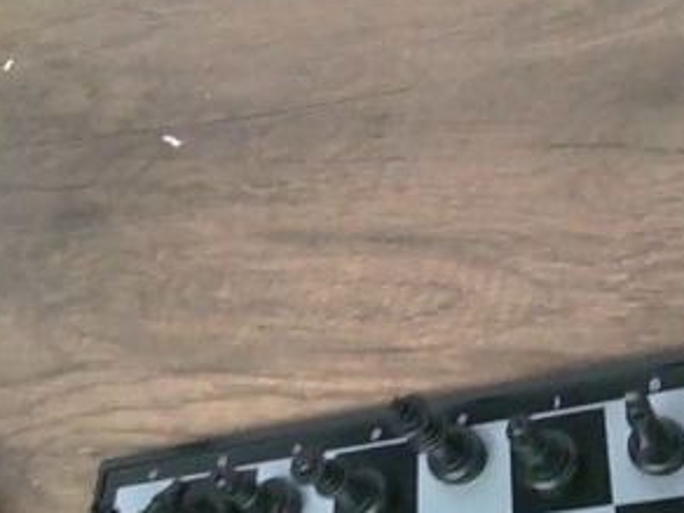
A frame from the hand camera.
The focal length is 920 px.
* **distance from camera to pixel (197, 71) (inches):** 19.8
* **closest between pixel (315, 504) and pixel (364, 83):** pixel (315, 504)
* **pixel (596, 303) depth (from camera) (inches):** 12.2
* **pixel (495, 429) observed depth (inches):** 11.3
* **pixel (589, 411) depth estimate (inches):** 10.7
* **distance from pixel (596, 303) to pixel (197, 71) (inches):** 10.8
